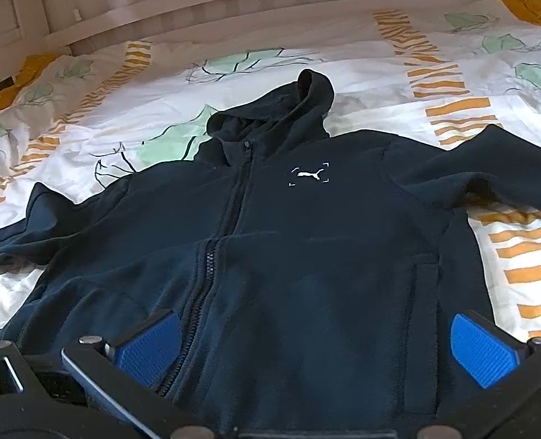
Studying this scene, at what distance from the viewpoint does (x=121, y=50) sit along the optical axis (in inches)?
51.12

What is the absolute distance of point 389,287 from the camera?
30.0 cm

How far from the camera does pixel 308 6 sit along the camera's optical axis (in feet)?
3.989

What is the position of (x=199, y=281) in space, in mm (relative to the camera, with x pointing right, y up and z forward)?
(-62, -53, 357)

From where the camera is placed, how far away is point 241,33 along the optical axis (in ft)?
4.031

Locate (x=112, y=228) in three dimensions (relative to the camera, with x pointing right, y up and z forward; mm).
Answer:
(-189, -11, 474)

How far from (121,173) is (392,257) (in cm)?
45.7

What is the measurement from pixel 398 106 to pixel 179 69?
757 mm

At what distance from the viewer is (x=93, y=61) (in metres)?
1.283

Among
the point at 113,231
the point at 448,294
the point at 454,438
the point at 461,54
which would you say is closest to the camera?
the point at 454,438

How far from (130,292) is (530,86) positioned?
66.8 cm

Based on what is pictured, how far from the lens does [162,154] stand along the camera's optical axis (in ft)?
2.143

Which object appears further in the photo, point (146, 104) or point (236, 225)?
point (146, 104)

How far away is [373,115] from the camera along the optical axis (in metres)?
0.586

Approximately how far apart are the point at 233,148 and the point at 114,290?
26.5cm

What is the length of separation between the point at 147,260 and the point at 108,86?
3.021ft

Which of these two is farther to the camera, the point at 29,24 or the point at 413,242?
the point at 29,24

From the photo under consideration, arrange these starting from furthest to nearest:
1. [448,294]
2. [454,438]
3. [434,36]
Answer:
1. [434,36]
2. [448,294]
3. [454,438]

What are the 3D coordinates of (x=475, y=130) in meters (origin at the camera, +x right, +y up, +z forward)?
(0.265, 0.118, 0.491)

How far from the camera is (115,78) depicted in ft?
3.913

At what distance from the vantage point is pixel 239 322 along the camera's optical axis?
12.00 inches

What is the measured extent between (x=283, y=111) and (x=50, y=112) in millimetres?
706

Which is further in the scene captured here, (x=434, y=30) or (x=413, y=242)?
(x=434, y=30)
